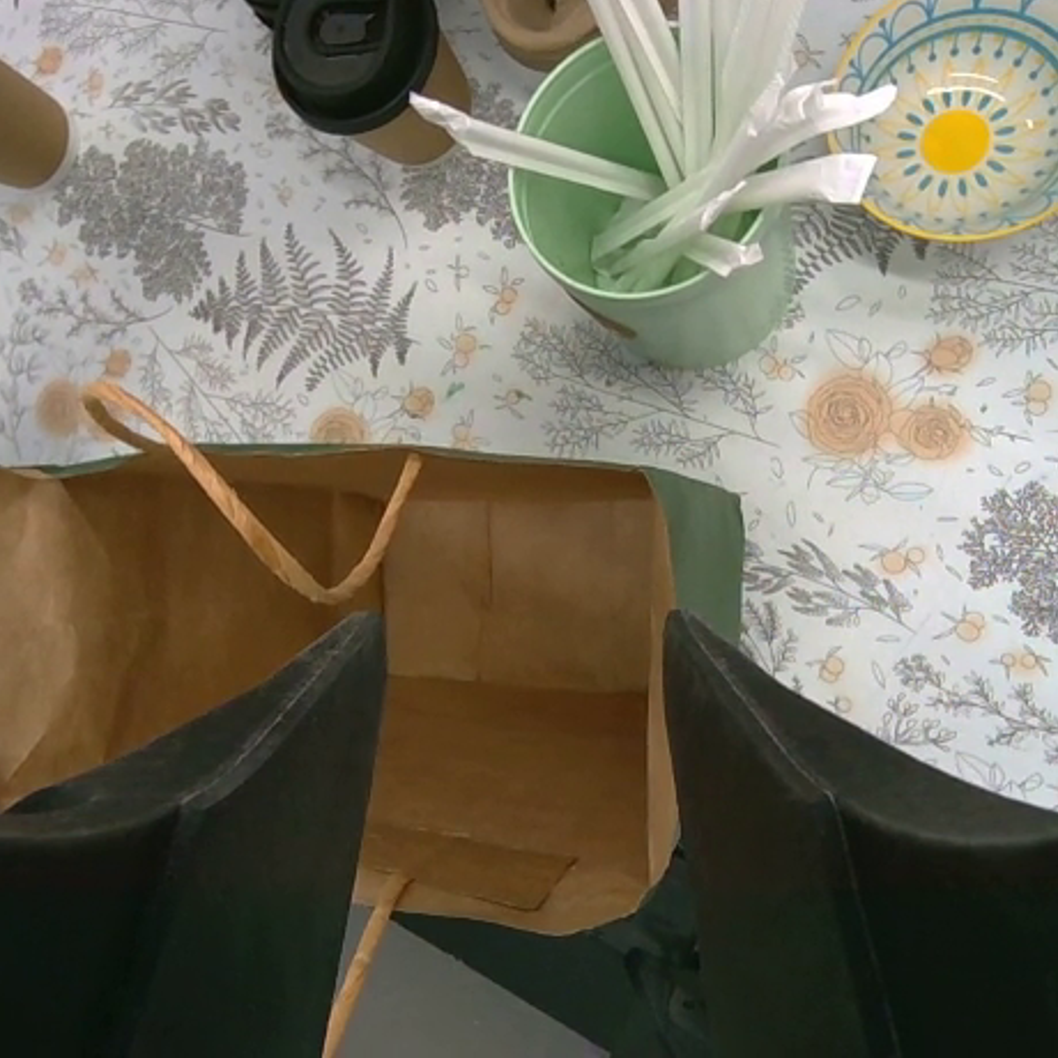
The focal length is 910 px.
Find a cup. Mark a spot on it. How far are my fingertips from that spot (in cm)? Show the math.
Where the fingertips would meet: at (521, 632), depth ~ 14.9 cm
Cup: at (357, 35), depth ~ 43.0 cm
Ahead = object depth - fingertip depth = 43.0 - 14.9 = 28.1 cm
Right of the fingertips ~ -8.1 cm
Down from the fingertips ~ -24.9 cm
Straight-line distance = sqrt(ahead**2 + right**2 + down**2) = sqrt(28.1**2 + (-8.1)**2 + (-24.9)**2) = 38.4 cm
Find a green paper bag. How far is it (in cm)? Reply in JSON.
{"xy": [148, 585], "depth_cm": 34.6}
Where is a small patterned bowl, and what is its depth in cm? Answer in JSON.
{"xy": [1006, 63], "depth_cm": 42.2}
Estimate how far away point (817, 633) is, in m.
0.46
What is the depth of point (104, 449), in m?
0.60
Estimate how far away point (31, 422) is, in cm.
61.7
